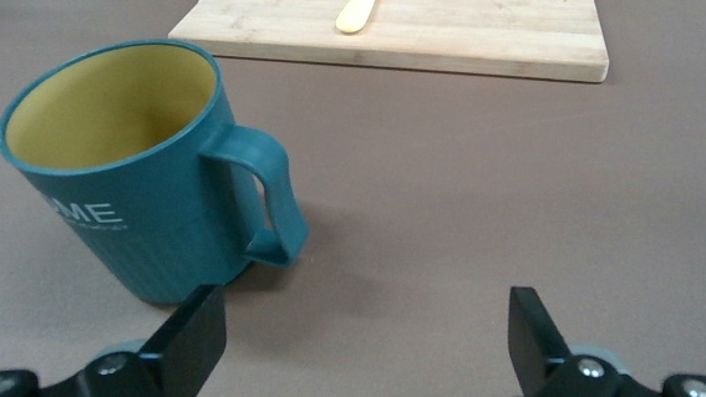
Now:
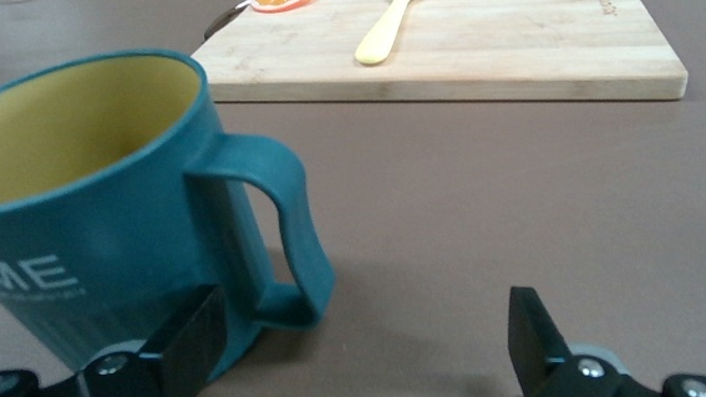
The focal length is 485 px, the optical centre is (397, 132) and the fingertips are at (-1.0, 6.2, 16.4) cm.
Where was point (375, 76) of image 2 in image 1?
[351, 44]
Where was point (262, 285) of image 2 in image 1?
[252, 231]
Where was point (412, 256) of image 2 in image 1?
[371, 205]
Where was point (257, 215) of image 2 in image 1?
[250, 179]
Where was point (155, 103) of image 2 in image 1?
[176, 85]
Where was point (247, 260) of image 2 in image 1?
[242, 212]
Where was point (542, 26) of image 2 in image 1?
[500, 7]
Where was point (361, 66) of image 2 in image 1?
[340, 34]
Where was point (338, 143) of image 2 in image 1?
[316, 102]
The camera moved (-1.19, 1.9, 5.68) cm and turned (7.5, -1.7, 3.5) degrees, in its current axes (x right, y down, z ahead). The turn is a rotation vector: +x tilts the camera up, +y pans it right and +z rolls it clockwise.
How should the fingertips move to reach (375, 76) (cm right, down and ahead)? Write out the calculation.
In image 1: (351, 44)
Lens distortion: small
Without the rotation = (351, 44) rotated by (-7.5, 1.7, -3.5) degrees = (363, 111)
Parallax in y = 111 - 76 = 35 px
Pixels from centre = 111 - 132 = -21 px
Depth = (focal length * move down - pixels from centre * move ahead) / parallax = (485 * 1.9 - (-21) * 5.68) / 35 = (921.5 - (-119.28)) / 35 = 1040.78 / 35 = 29.7 cm
Right of the camera = (x - centre x) * depth / focal length = (375 - 397) * 29.7 / 485 = -1.3 cm
Down from the camera = (y - centre y) * depth / focal length = (76 - 132) * 29.7 / 485 = -3.4 cm
From the fingertips = (right, down, depth) - fingertips = (-1.3, -3.4, 29.7) - (-1.0, 6.2, 16.4) = (-0.3, -9.6, 13.3) cm
If I closed now, would that point be between the fingertips? no
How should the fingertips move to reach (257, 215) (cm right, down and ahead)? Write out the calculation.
In image 1: (250, 179)
Lens distortion: too large to triangulate
Estimated depth ≈ 23.3 cm
Right of the camera = (x - centre x) * depth / focal length = (257 - 397) * 23.3 / 485 = -6.7 cm
Down from the camera = (y - centre y) * depth / focal length = (215 - 132) * 23.3 / 485 = 4.0 cm
From the fingertips = (right, down, depth) - fingertips = (-6.7, 4.0, 23.3) - (-1.0, 6.2, 16.4) = (-5.7, -2.2, 6.9) cm
If I closed now, would that point be between the fingertips? no
